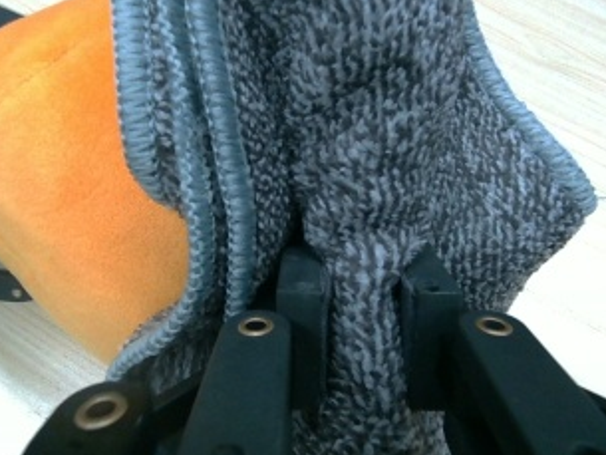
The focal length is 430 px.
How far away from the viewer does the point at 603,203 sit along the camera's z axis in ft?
0.716

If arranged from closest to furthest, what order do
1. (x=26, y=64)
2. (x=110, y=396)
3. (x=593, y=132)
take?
1. (x=110, y=396)
2. (x=26, y=64)
3. (x=593, y=132)

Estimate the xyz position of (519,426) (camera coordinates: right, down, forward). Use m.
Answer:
(0.025, 0.023, 0.050)

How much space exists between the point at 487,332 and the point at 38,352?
17.0 centimetres

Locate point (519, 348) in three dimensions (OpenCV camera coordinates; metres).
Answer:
(0.033, 0.018, 0.064)

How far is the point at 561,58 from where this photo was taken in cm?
26.1

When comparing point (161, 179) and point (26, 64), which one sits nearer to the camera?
point (161, 179)

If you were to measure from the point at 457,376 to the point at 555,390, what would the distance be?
0.017m

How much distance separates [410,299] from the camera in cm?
7.5

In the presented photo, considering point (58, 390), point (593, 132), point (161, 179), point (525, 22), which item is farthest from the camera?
point (525, 22)

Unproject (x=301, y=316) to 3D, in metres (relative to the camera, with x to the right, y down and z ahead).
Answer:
(0.000, 0.015, 0.074)

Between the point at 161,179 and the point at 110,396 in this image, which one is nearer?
the point at 110,396

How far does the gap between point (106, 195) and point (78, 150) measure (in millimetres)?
13

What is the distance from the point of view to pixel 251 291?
8.4cm

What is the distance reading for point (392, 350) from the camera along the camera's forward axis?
0.254ft

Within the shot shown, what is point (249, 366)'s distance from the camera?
0.201 ft

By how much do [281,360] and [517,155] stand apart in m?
0.066

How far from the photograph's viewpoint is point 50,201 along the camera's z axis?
10.7 cm

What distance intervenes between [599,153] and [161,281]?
24.3cm

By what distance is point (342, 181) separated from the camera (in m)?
0.080

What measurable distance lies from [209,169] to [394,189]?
0.034 metres

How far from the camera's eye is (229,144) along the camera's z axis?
0.076 meters

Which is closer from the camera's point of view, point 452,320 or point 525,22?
point 452,320
